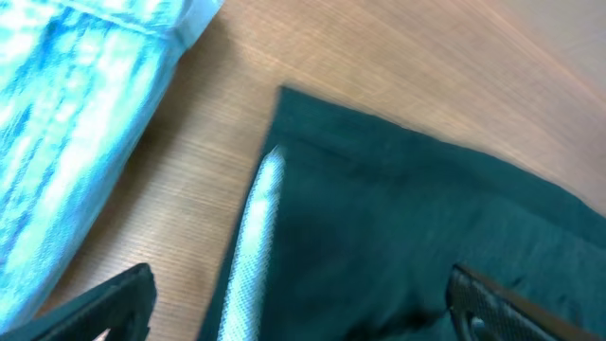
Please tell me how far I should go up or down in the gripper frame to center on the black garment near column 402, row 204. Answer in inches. 1.6 in down.
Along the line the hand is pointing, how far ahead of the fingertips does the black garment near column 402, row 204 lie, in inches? 4.4 in.
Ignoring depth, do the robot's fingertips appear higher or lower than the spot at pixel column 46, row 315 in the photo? Higher.
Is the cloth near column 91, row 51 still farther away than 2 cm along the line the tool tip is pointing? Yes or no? Yes.
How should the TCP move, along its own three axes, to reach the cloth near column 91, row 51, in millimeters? 76 mm to the left, 63 mm up, 47 mm forward.
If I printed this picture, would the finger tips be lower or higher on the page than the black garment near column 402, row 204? Lower.
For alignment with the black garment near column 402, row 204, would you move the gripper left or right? Right.
